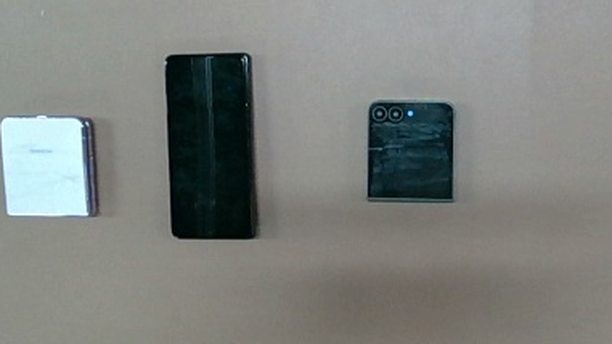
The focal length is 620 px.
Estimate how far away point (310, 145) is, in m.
0.529
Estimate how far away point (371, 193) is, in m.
0.526
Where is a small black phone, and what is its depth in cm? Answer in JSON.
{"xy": [410, 153], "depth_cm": 51.9}
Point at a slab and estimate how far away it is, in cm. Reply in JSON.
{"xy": [211, 145], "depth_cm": 52.4}
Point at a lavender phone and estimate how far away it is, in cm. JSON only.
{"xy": [47, 166], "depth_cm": 52.9}
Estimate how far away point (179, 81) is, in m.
0.521
